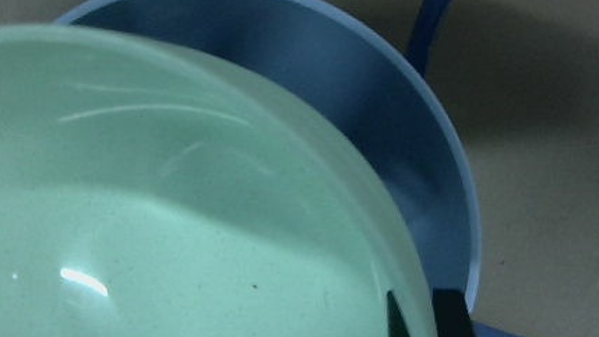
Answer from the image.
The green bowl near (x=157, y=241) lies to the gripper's left.
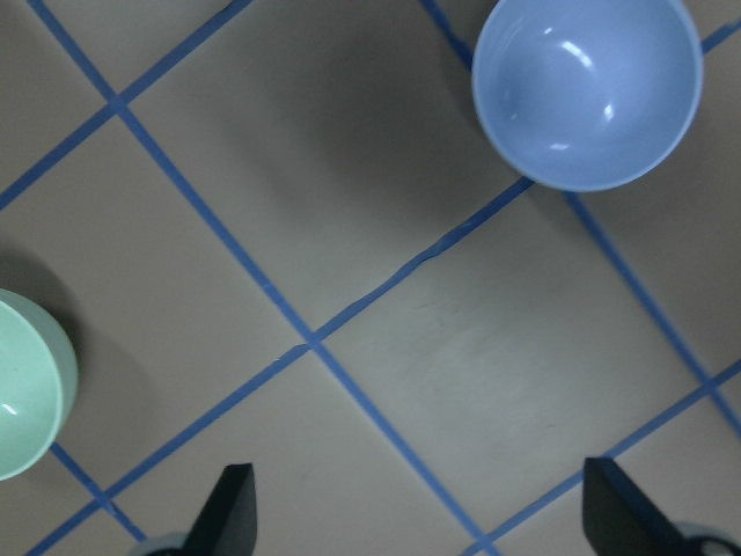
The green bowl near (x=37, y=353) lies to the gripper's left.
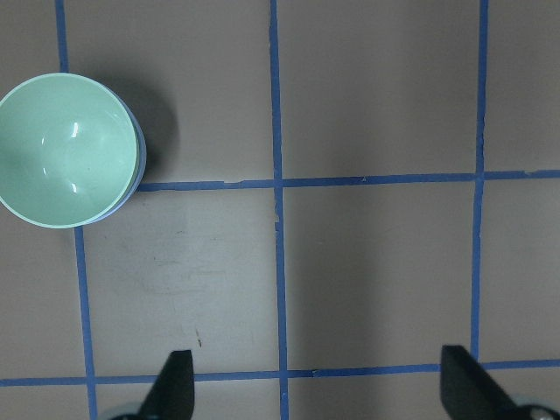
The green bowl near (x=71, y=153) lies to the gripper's left.
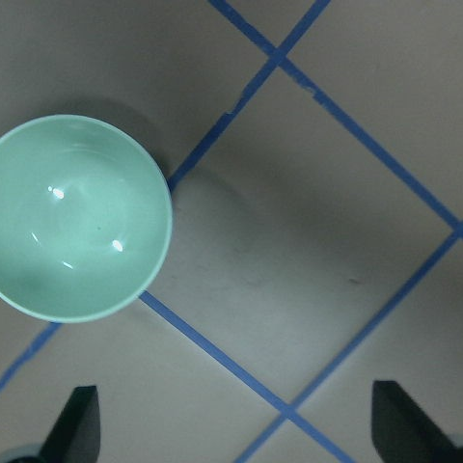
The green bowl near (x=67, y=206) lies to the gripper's left.
